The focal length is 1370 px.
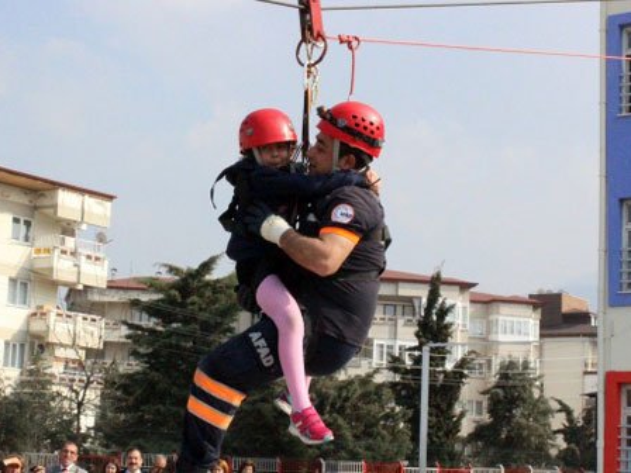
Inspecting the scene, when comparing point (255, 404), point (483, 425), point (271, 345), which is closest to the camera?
point (271, 345)

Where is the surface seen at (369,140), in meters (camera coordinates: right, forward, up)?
(0.24, 6.02, 0.42)

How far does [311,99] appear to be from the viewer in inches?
262

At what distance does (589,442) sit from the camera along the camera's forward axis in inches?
2999

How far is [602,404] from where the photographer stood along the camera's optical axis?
2896 cm

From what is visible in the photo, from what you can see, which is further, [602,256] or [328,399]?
[328,399]

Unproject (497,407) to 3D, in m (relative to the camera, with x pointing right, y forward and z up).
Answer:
(10.11, 76.43, -9.50)

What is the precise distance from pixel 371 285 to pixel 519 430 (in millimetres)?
70358

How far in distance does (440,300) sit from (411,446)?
19804 mm

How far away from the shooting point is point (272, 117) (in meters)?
5.99

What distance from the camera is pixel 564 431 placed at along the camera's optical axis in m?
76.8

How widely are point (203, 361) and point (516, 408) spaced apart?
7158cm

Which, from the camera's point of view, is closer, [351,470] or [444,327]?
[351,470]

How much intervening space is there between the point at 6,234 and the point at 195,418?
55795 millimetres

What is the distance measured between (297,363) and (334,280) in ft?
1.28

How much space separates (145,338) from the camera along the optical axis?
1892 inches

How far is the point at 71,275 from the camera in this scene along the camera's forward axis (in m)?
61.8

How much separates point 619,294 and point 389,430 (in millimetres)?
23655

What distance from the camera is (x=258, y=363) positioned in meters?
5.90

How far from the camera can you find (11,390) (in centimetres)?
5006

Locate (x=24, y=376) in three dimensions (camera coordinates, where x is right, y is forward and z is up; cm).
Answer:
(-1091, 5104, -526)

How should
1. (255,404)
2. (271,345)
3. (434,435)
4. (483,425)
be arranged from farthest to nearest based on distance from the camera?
(483,425) → (434,435) → (255,404) → (271,345)

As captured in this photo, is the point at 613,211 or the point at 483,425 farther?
the point at 483,425
